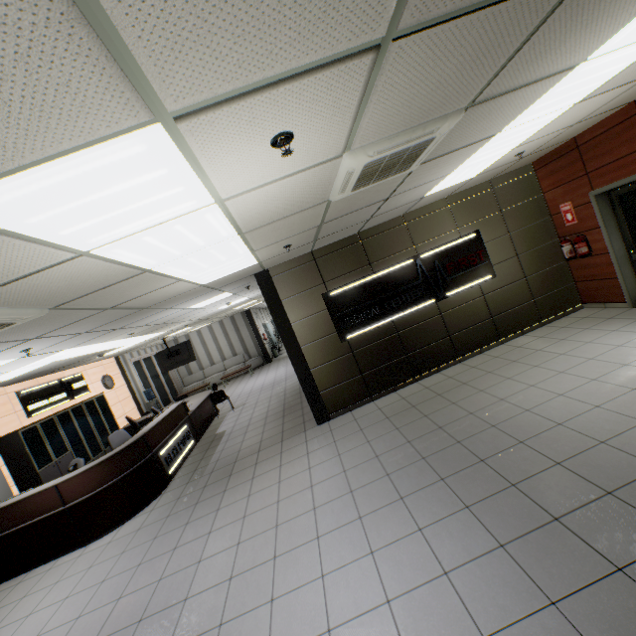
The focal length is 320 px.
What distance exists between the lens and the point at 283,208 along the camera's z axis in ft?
9.84

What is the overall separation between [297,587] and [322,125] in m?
3.75

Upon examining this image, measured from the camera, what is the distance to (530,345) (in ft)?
20.0

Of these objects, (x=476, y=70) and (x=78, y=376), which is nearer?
(x=476, y=70)

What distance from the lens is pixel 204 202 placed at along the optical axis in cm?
218

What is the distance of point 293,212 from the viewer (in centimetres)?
325

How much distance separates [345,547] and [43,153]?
373cm

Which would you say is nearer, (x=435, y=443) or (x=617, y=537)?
(x=617, y=537)

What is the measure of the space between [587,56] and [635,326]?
4.67m

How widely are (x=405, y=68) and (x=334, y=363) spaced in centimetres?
530

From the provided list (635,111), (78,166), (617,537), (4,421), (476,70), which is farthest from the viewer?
(4,421)

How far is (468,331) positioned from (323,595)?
5.43m

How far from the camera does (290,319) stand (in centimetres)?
634

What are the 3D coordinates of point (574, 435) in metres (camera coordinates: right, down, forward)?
(2.72, 1.25, 3.37)

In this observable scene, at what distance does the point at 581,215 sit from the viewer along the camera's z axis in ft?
20.0

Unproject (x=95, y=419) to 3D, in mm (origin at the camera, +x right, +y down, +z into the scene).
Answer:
(-6646, 3048, 9516)

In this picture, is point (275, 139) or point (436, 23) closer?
point (436, 23)

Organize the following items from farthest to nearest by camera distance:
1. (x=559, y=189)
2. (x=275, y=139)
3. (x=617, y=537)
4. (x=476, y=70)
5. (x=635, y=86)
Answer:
1. (x=559, y=189)
2. (x=635, y=86)
3. (x=617, y=537)
4. (x=476, y=70)
5. (x=275, y=139)

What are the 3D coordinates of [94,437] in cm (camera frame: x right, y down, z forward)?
(-645, 346, 919)

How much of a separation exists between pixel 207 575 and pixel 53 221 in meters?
3.87

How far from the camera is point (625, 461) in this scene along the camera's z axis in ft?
9.29

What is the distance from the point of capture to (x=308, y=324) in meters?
6.37

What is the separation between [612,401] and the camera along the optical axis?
3.64m
